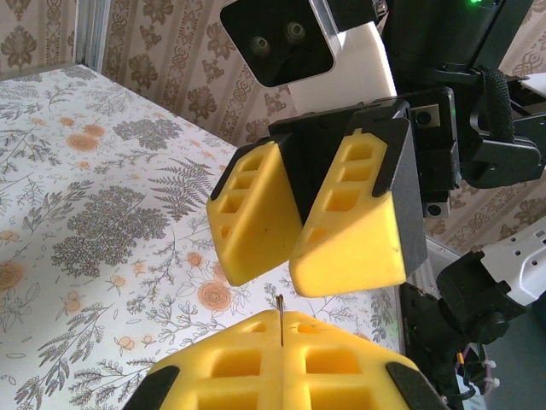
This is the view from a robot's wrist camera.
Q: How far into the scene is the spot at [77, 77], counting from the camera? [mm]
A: around 615 mm
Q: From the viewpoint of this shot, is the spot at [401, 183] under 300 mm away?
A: yes
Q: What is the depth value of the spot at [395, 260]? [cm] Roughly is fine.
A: around 11 cm
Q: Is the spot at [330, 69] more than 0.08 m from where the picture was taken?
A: yes
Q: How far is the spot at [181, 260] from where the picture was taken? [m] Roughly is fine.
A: around 0.40 m
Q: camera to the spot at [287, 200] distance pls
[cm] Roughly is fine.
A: around 16 cm
